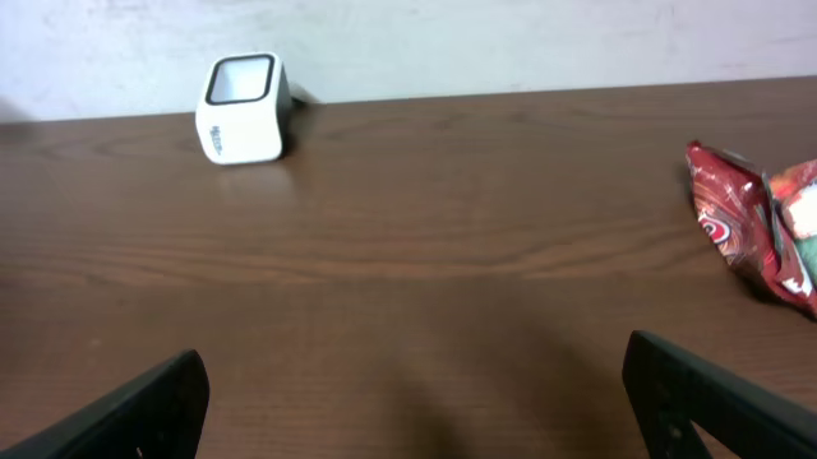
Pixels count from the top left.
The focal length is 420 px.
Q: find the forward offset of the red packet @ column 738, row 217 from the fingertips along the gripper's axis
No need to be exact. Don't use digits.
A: Two hundred thirteen millimetres.
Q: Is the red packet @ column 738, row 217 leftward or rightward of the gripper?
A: Right.
